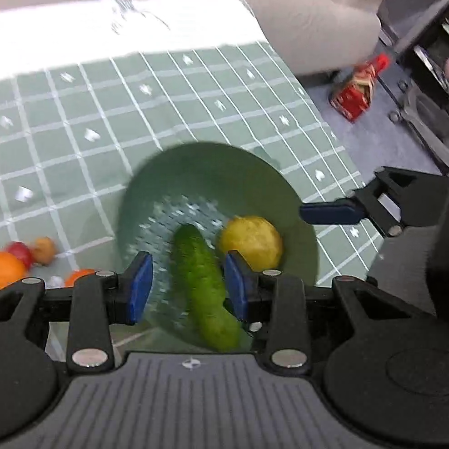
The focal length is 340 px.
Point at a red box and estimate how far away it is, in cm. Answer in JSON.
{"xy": [357, 88], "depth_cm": 117.4}
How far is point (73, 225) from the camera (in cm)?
32.2
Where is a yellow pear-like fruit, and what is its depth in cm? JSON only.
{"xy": [250, 241], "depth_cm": 31.4}
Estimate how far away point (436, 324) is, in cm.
6.1
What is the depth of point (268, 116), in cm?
49.5
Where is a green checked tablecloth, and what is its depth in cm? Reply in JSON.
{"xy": [52, 129], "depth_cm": 36.5}
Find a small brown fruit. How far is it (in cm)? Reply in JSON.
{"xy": [45, 248], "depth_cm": 28.3}
